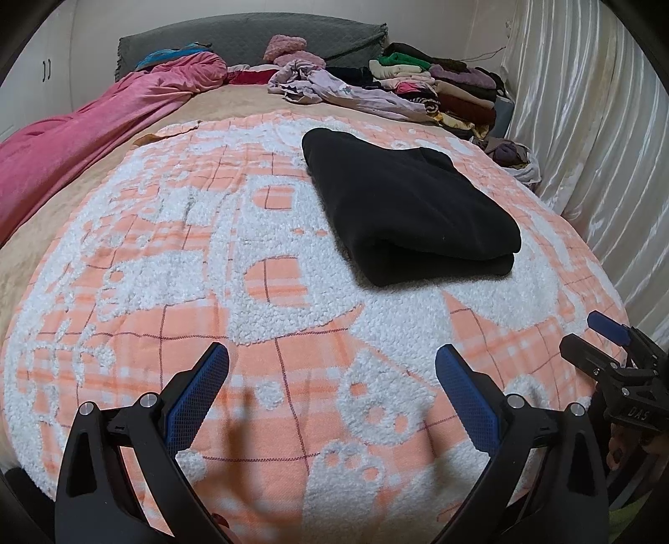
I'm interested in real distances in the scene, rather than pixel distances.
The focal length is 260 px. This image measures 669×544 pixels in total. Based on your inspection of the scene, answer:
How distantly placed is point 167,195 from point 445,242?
0.305 m

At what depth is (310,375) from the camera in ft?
0.473

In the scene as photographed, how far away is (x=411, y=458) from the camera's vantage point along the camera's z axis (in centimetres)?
11.8

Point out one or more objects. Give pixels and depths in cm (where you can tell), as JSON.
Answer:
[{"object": "curtain", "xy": [594, 125]}, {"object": "orange-and-white blanket", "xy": [268, 293], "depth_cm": 18.2}]

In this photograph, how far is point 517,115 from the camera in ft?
4.065

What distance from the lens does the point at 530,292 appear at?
223mm

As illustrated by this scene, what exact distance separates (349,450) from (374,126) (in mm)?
694

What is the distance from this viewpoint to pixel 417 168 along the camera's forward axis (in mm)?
247

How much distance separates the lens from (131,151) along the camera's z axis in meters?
0.369

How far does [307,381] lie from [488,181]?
21.43 inches

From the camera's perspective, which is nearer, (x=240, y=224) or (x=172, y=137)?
(x=240, y=224)

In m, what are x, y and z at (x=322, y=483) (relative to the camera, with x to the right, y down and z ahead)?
(-0.005, 0.111, 0.104)

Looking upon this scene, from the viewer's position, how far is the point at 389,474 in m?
0.111

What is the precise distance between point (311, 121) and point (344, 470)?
59.5cm

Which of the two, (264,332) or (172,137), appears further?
(172,137)

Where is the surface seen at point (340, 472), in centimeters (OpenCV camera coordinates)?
(0.4, 10.7, 11.0)

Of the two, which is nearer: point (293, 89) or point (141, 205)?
point (141, 205)

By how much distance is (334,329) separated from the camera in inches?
6.61
